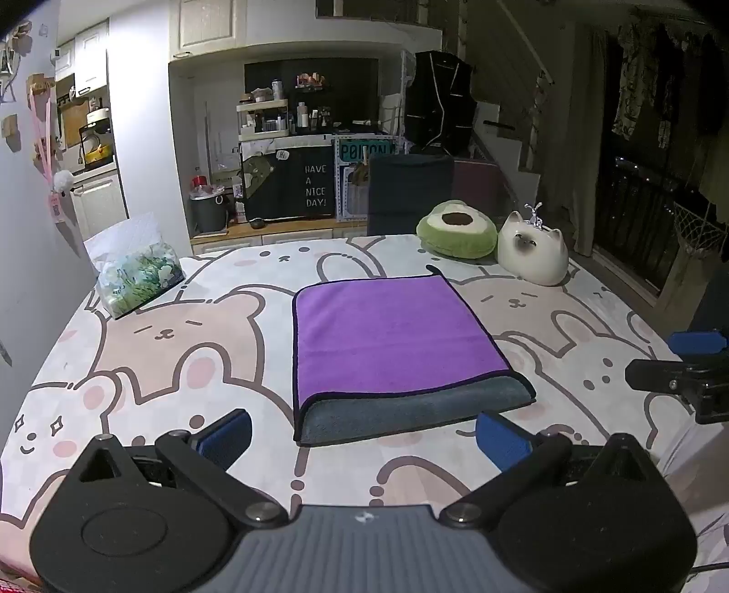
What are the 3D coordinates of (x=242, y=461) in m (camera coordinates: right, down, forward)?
(-0.131, 0.137, 0.333)

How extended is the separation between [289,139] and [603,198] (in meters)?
2.73

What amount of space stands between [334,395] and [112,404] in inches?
12.52

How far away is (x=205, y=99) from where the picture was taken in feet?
6.00

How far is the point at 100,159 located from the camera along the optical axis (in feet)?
5.07

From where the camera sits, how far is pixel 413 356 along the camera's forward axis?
46.6 centimetres

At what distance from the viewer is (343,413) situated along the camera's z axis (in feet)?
1.20

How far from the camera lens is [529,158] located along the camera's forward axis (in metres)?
2.14

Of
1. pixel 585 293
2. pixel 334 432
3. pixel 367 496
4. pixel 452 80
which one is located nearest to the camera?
pixel 367 496

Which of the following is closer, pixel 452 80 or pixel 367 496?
pixel 367 496

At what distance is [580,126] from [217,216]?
3.15 meters

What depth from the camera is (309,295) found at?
1.896 ft

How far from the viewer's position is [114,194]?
1705 millimetres

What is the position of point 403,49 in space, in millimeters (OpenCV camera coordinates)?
(245, -1757, 1557)

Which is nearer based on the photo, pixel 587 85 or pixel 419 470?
pixel 419 470

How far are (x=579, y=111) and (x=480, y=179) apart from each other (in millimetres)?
1583

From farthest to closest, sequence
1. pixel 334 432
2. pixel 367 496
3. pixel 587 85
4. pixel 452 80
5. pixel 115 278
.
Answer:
pixel 587 85 > pixel 452 80 > pixel 115 278 > pixel 334 432 > pixel 367 496

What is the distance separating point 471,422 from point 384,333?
0.616 feet

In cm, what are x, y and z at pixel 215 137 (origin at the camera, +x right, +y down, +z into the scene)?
(-109.3, -144.6, 204.5)

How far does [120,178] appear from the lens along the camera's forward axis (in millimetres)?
1655

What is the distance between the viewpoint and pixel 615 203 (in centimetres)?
227.0

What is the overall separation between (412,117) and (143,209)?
1.85m

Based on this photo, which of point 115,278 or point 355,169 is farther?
point 355,169
